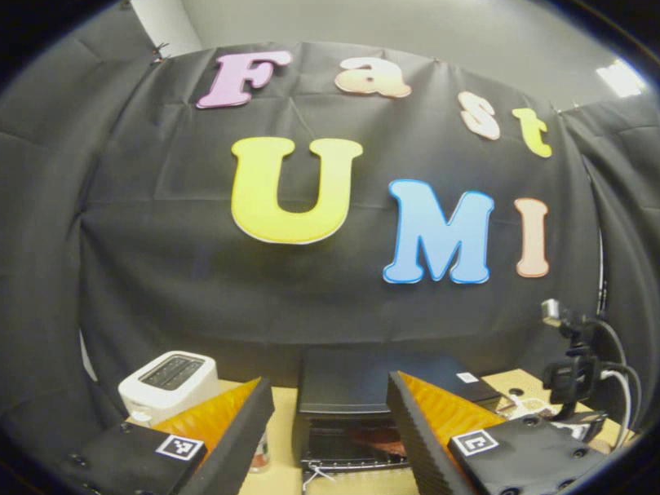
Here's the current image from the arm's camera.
[request] Tell me the distance from the viewpoint to the spot at (254,77). Give it in millimetres. Return JSON.
[reply] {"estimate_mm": 671}
[request] Is the camera more than 2000 millimeters away from the spot at (471,108)? Return JSON.
[reply] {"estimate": false}
[request] I'd like the distance from the camera to the spot at (394,77). Give it in millimetres. Return JSON.
[reply] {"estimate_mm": 702}
[request] What's the distance from my viewpoint to the spot at (443,294) (millimetres)? Return JSON.
[reply] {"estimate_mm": 687}
[request] Say the depth of the spot at (453,332). Give it in millimetres. Return JSON.
[reply] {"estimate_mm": 682}
[request] Tell me the distance from the viewpoint to the spot at (145,302). Give it in millimetres. Return JSON.
[reply] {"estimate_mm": 595}
[request] Range to the spot at (376,271) (millimetres)? Return JSON.
[reply] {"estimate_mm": 673}
[request] Could you tell me how far apart the spot at (453,332) and the spot at (443,294) really are (millimetres)? Return JSON.
[reply] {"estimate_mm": 141}
